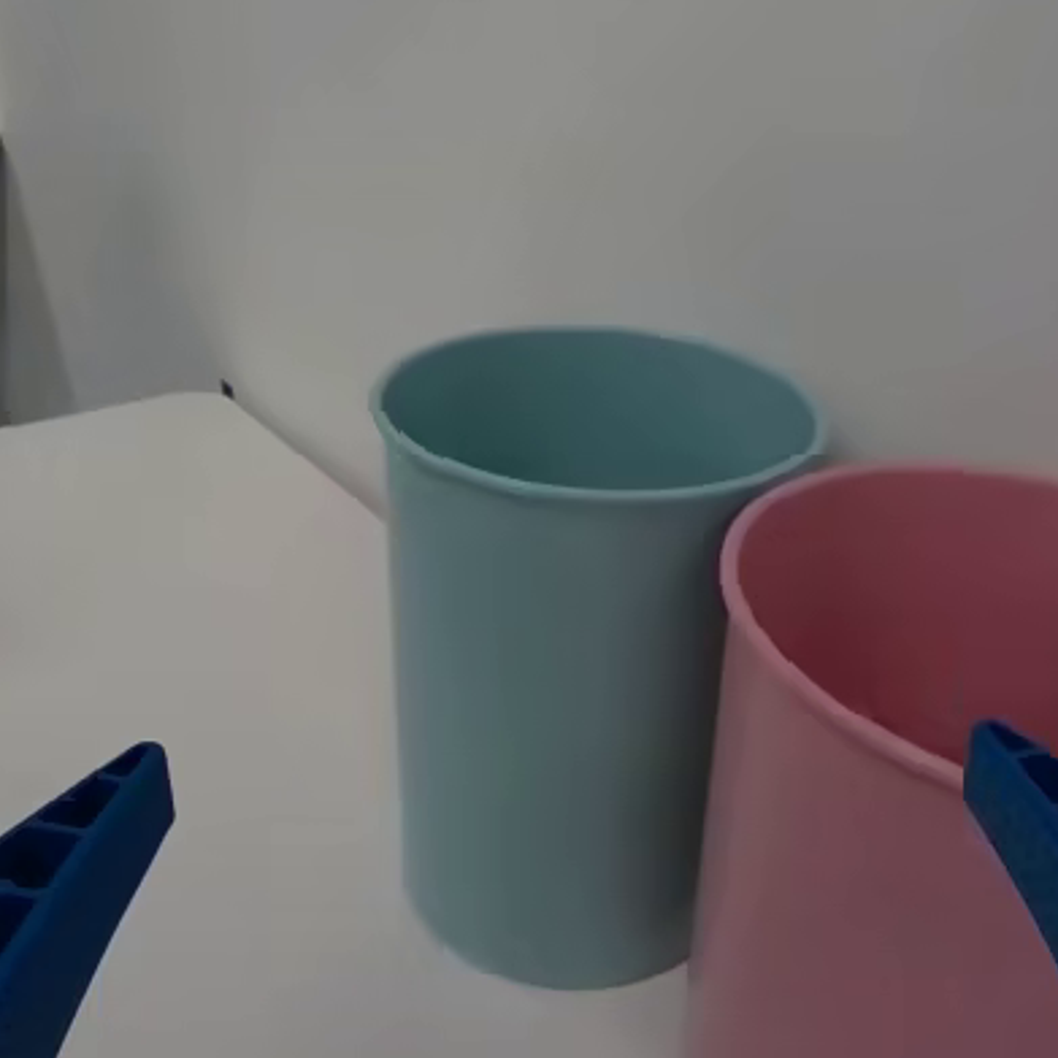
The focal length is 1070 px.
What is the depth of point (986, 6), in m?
0.336
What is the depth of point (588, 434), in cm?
47.4
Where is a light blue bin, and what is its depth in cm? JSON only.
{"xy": [558, 612], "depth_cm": 33.7}
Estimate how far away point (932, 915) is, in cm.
23.1
